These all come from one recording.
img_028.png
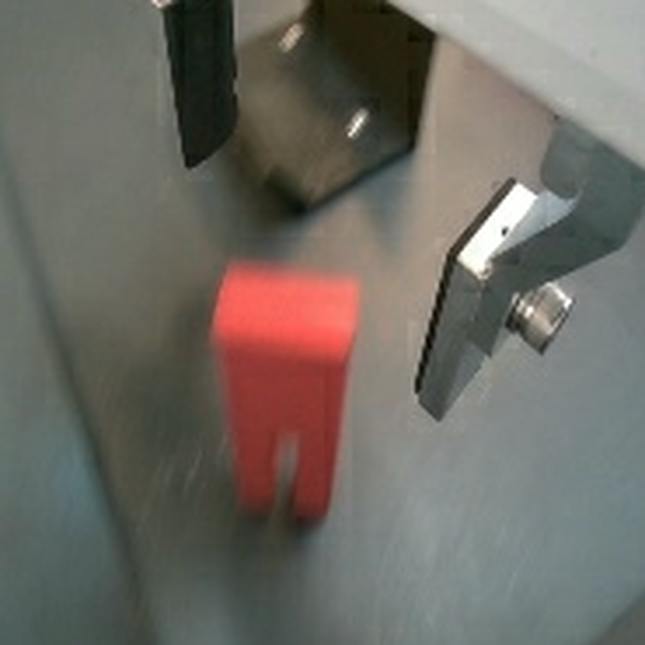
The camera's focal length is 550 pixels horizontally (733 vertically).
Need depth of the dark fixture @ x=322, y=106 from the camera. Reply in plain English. Approximately 342 mm.
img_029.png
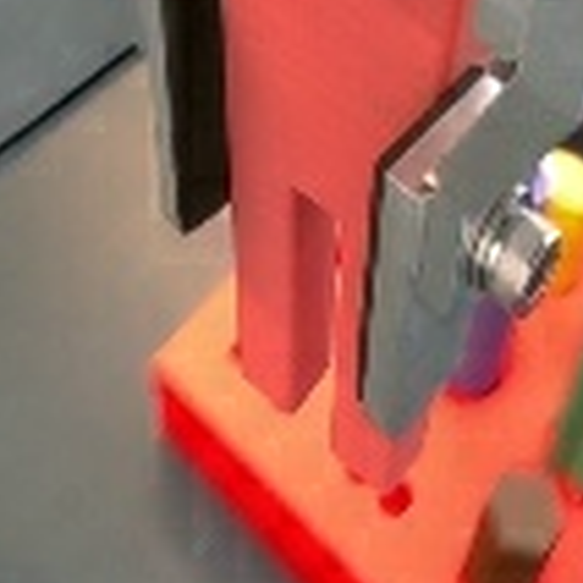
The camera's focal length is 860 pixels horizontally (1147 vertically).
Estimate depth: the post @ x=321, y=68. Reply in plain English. About 116 mm from the camera.
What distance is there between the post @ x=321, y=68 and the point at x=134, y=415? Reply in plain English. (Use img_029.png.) Straight line: 392 mm.
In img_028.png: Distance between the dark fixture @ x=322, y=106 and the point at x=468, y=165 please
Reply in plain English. approx 93 mm
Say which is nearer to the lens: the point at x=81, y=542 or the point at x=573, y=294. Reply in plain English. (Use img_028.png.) The point at x=81, y=542 is closest.
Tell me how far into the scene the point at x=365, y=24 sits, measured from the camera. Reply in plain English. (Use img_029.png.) Approximately 107 mm.
